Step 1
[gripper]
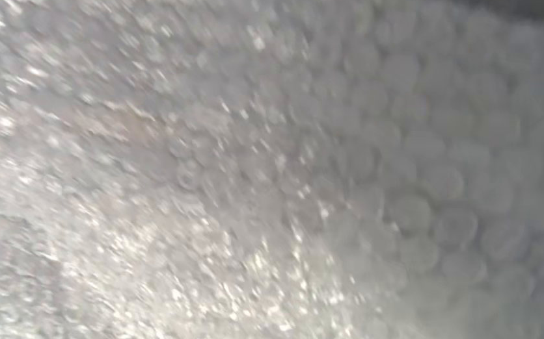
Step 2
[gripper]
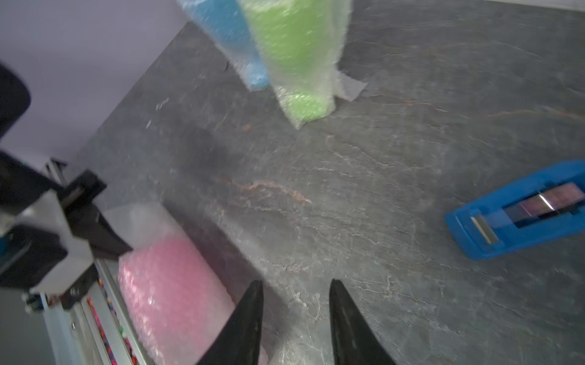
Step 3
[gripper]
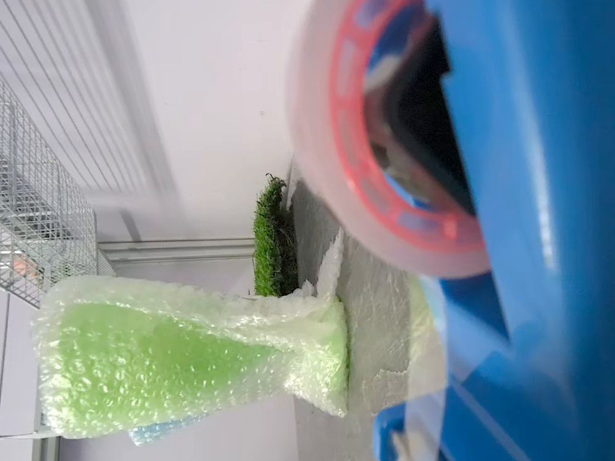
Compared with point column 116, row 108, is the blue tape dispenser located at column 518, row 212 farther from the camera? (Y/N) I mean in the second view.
N
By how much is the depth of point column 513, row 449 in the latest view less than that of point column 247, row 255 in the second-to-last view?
24.0 cm
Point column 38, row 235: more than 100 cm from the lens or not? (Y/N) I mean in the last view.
N
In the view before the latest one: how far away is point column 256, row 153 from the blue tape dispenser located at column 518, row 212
~33.1 cm
